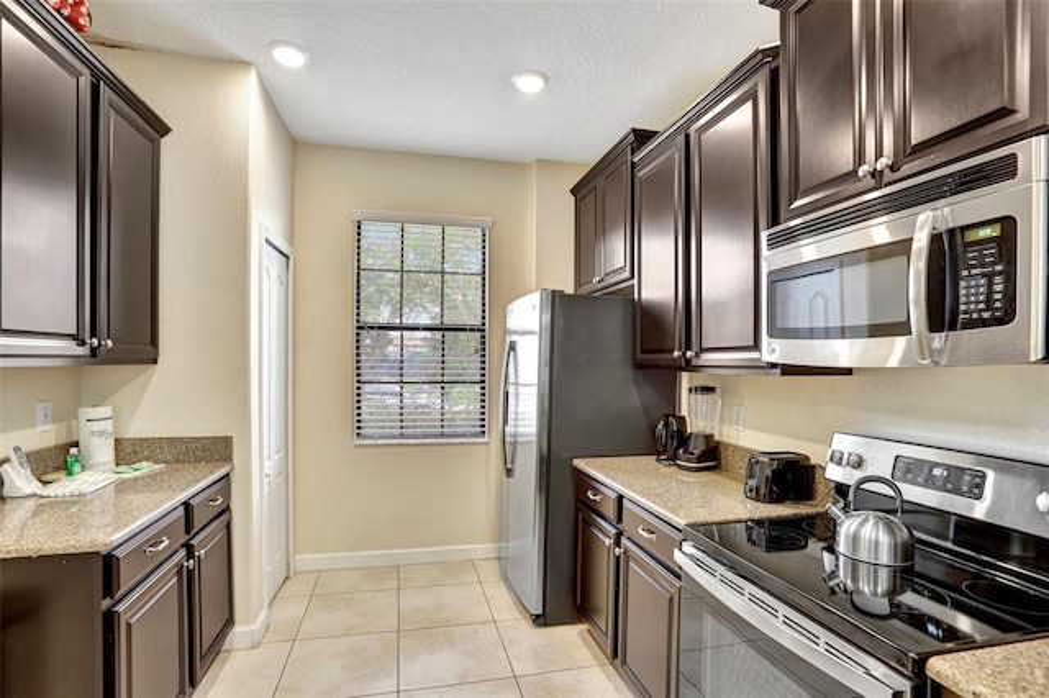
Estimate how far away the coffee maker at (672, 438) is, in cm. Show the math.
Endpoints: (670, 413), (670, 463)
Actual size ≈ 25.3 cm
Apparent size = 463 - 413 = 50 px
Focal length ≈ 550 px
Depth = focal length × actual size / apparent size = 550 × 25.3 / 50 = 278.3 cm
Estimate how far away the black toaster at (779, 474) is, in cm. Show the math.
Endpoints: (744, 477), (815, 477)
Actual size ≈ 26.1 cm
Apparent size = 815 - 744 = 71 px
Depth = focal length × actual size / apparent size = 550 × 26.1 / 71 = 202.2 cm
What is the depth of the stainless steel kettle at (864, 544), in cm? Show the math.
Endpoints: (870, 475), (870, 597)
Actual size ≈ 31.3 cm
Apparent size = 597 - 475 = 122 px
Depth = focal length × actual size / apparent size = 550 × 31.3 / 122 = 141.1 cm
